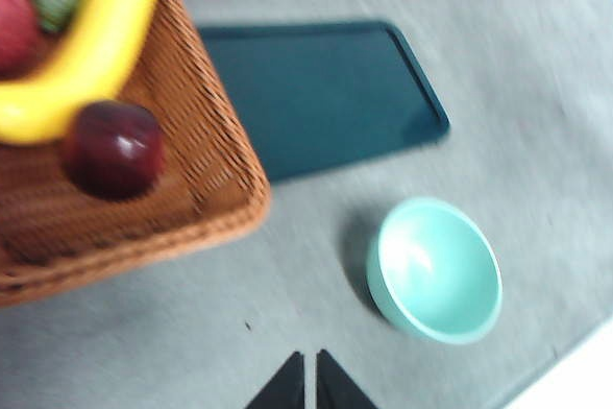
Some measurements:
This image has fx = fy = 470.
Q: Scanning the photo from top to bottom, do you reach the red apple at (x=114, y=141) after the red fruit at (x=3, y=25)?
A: yes
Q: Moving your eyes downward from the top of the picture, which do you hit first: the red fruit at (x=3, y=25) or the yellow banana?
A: the red fruit
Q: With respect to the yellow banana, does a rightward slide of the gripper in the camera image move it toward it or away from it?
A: away from it
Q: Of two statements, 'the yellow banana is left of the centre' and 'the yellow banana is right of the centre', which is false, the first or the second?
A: the second
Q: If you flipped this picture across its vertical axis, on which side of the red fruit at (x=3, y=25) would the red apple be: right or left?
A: left
